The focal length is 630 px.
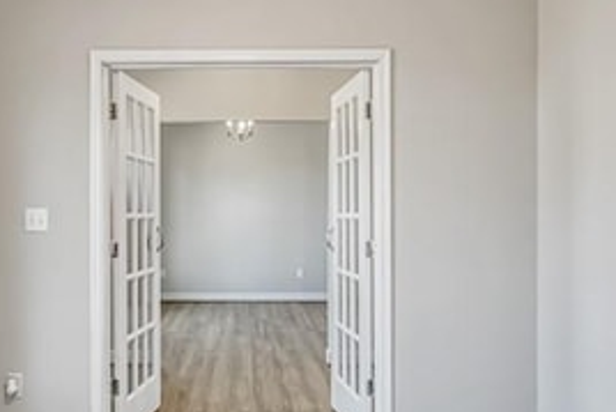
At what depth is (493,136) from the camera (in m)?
3.20

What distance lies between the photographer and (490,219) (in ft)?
10.5

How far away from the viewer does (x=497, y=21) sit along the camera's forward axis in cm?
320

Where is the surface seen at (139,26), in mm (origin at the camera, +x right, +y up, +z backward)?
(-838, 874, -3002)

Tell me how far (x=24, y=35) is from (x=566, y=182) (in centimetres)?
263

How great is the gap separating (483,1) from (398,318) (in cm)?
159

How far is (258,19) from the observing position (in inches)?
121

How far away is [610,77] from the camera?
2.65 meters

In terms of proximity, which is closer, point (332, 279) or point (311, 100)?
point (332, 279)

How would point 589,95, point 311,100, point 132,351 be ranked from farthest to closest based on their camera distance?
point 311,100 > point 132,351 > point 589,95

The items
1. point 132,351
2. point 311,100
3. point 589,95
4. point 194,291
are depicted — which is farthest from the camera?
point 194,291

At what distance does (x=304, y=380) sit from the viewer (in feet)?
15.2

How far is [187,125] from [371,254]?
5823mm

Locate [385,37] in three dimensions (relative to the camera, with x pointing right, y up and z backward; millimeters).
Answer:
(350, 814, -3143)

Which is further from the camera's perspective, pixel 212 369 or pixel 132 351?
pixel 212 369

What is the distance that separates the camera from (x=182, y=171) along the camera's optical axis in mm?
8530

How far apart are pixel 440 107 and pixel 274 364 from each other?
2.79m

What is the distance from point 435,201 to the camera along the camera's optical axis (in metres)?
3.17

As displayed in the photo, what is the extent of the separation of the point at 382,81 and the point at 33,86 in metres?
1.71

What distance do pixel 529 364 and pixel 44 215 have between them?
2.47 m

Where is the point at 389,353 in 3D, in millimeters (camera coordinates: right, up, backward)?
(374, -717, -3129)

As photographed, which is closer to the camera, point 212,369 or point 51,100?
point 51,100

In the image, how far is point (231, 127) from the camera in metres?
8.42
